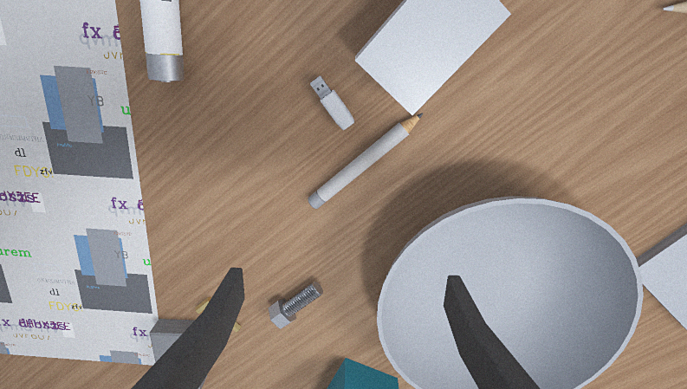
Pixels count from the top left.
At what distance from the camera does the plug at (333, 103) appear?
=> about 0.25 m
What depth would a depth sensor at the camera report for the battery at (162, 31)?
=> about 0.23 m
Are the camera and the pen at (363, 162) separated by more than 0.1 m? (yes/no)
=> yes
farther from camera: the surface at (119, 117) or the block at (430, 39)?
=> the surface at (119, 117)
